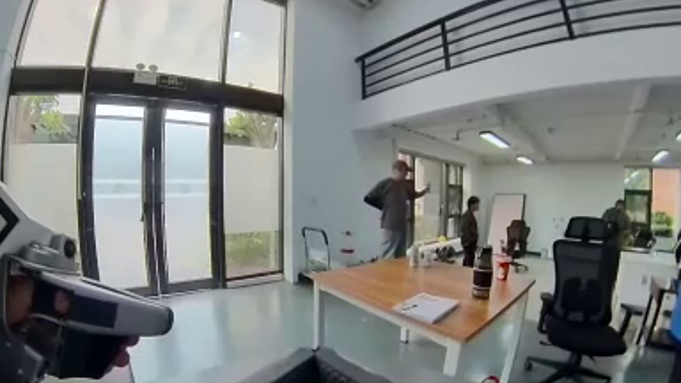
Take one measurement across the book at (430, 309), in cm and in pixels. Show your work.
Physical size ≈ 20.8 cm
Edges: (400, 303), (449, 313)
Size in pixels = √((449 - 400)² + (313 - 303)²) = 50 px
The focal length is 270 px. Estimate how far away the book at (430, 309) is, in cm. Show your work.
Distance from the camera = focal length × physical size / size in pixels = 270 × 20.8 / 50 = 112.3 cm
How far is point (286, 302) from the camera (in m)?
3.141
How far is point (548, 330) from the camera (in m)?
1.327
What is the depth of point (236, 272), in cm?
365.6
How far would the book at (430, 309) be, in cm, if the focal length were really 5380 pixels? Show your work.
Distance from the camera = focal length × physical size / size in pixels = 5380 × 20.8 / 50 = 2238.1 cm
